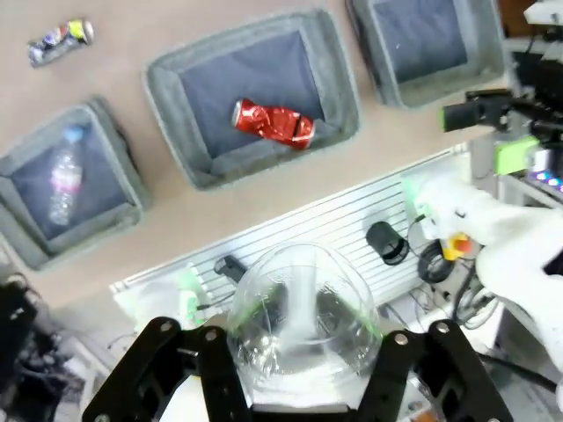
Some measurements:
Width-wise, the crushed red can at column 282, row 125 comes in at 5.3 centimeters.
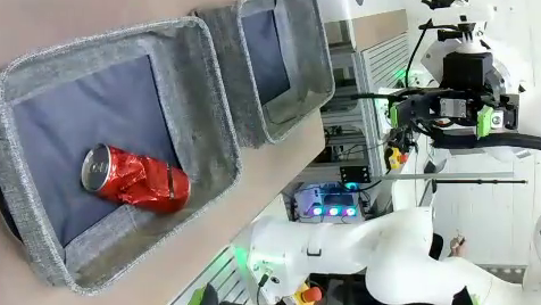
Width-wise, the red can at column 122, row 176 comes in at 5.9 centimeters.
